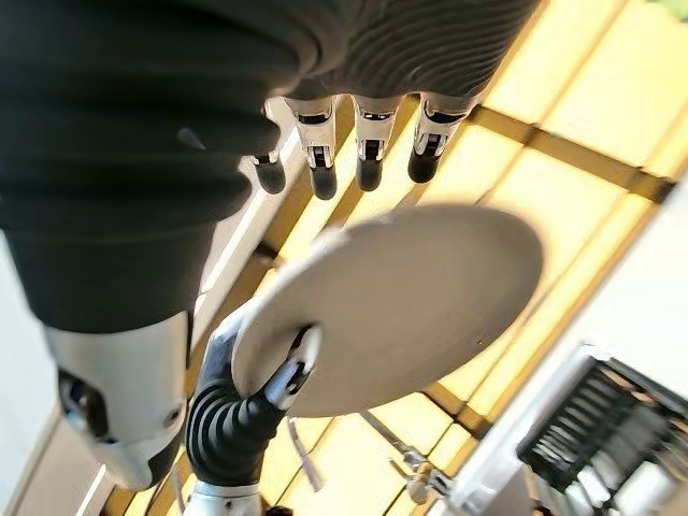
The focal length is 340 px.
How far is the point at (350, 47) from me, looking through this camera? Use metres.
0.069
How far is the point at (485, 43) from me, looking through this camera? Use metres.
0.075
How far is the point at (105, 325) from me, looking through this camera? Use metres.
0.066
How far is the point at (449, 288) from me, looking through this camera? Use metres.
0.239
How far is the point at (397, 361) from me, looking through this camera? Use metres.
0.280
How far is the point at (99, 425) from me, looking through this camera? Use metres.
0.094
